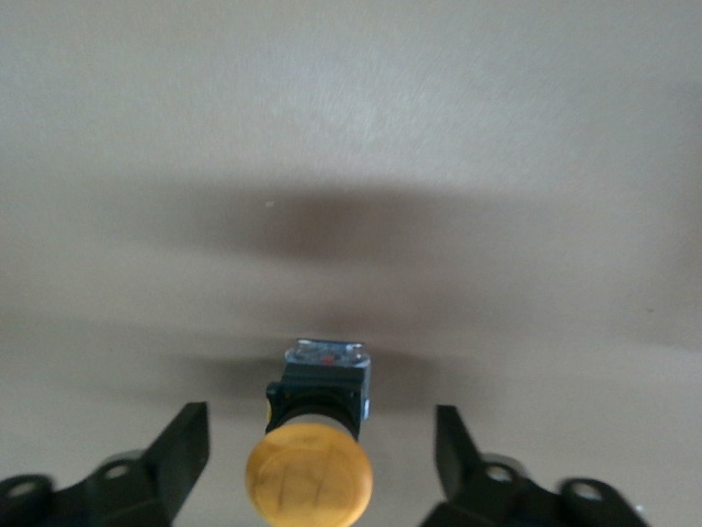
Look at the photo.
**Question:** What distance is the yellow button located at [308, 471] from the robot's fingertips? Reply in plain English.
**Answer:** Right now, the yellow button located at [308, 471] is 1.7 in from the gripper tips.

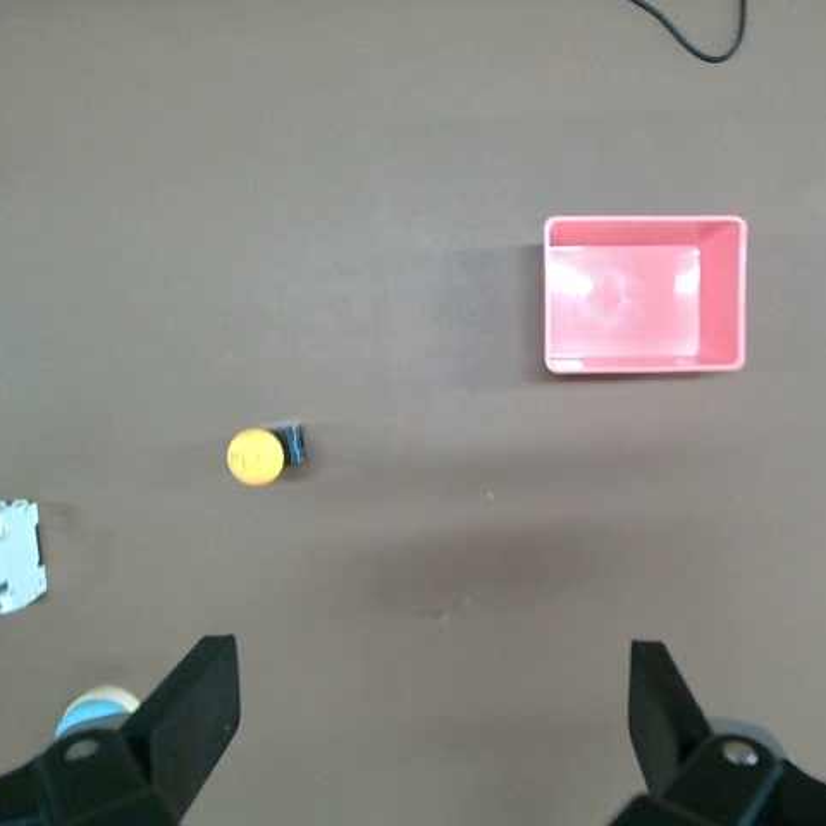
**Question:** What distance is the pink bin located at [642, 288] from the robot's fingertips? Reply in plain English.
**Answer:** Right now, the pink bin located at [642, 288] is 17.0 in from the gripper tips.

